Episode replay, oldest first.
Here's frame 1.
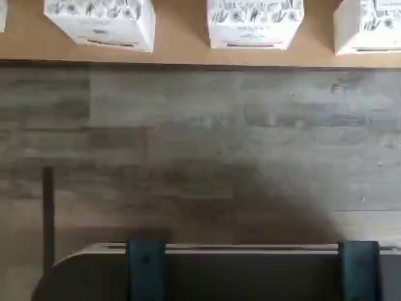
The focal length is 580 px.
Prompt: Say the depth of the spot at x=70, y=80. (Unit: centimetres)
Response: From the lens, the spot at x=70, y=80 is about 99.9 cm away.

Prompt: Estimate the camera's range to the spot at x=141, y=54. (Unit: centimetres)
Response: The spot at x=141, y=54 is at a depth of 91.8 cm.

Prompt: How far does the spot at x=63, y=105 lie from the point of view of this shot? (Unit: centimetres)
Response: As far as I can tell, the spot at x=63, y=105 is 99.9 cm from the camera.

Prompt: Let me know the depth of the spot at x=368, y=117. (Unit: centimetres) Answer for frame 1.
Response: The depth of the spot at x=368, y=117 is 97.0 cm.

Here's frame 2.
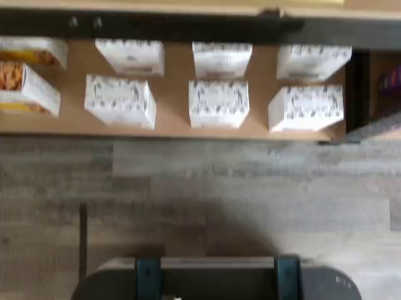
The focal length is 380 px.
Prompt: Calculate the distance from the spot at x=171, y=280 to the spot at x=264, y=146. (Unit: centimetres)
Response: The 3D distance between the spot at x=171, y=280 and the spot at x=264, y=146 comes to 47.1 cm.

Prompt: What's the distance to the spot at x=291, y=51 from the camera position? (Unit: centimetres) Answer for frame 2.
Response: The spot at x=291, y=51 appears at a camera distance of 74.8 cm.

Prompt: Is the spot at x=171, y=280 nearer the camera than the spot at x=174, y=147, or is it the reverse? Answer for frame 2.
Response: Of the two, the spot at x=171, y=280 and the spot at x=174, y=147, the one nearest the camera is the spot at x=171, y=280.

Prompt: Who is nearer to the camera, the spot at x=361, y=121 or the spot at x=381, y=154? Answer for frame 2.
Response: From the camera's viewpoint, the closer of the spot at x=361, y=121 and the spot at x=381, y=154 is the spot at x=361, y=121.

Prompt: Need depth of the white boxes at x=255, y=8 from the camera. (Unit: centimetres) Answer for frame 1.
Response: Along the camera's viewing axis, the white boxes at x=255, y=8 are 73.2 cm out.

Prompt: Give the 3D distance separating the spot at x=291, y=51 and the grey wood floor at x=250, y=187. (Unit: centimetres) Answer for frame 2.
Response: distance from the spot at x=291, y=51 to the grey wood floor at x=250, y=187 is roughly 37.8 cm

